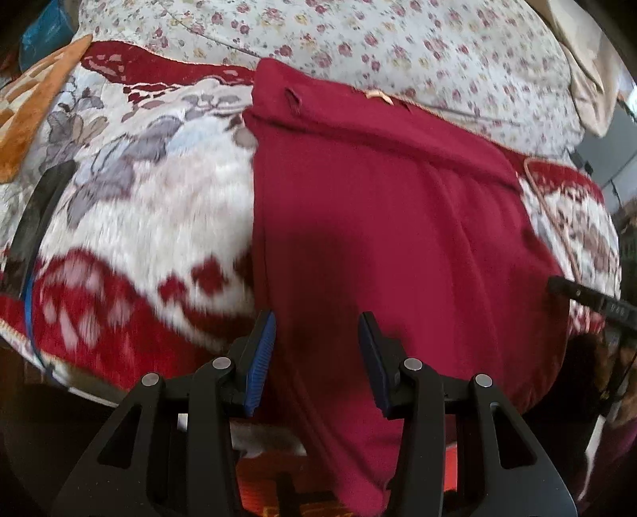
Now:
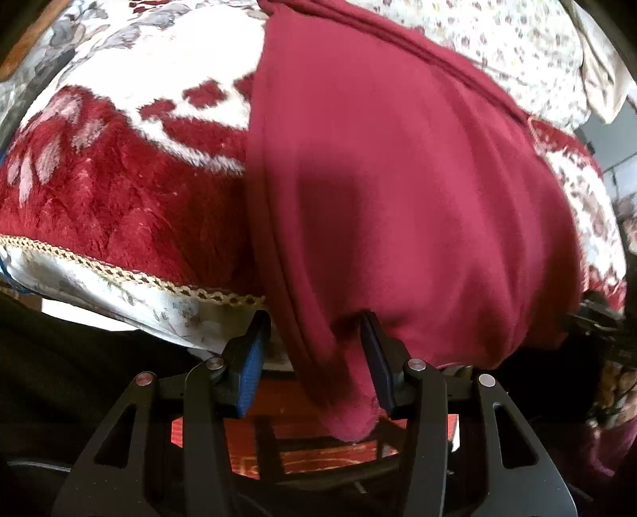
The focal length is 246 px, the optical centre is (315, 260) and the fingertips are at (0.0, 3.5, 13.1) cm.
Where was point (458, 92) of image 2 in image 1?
[445, 185]
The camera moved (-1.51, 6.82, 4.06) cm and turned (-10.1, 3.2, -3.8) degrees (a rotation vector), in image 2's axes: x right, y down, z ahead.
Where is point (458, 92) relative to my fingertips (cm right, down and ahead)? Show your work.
In image 1: (445, 185)
Lens distortion: too large to triangulate
Depth by eye ~ 15.8 cm
Right of the camera ~ 13.2 cm
Down from the camera ~ -15.6 cm
Offset = (right, down, depth) - fingertips = (13.2, -15.6, 15.8) - (0.0, 3.5, 13.1) = (13.2, -19.1, 2.7) cm
Between the fingers? no
